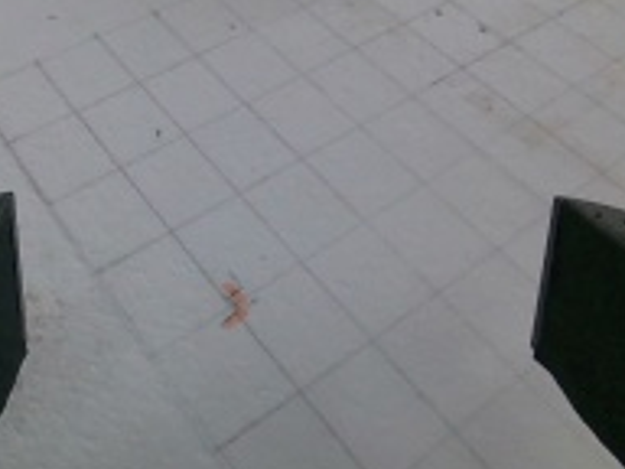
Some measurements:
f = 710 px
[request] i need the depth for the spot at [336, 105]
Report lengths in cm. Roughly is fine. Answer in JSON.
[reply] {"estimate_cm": 19}
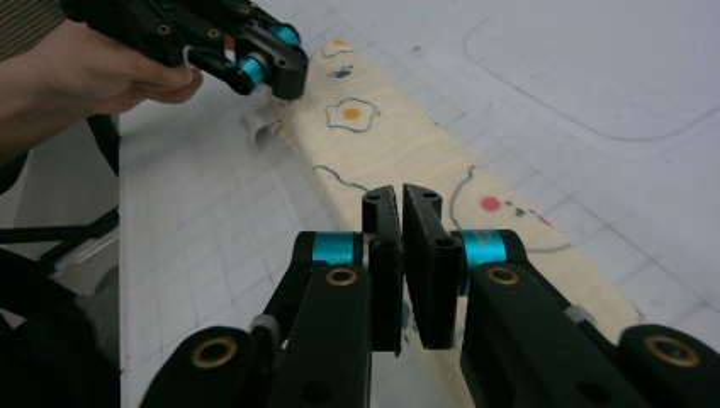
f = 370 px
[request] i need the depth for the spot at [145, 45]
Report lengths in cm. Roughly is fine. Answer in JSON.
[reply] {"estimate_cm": 19}
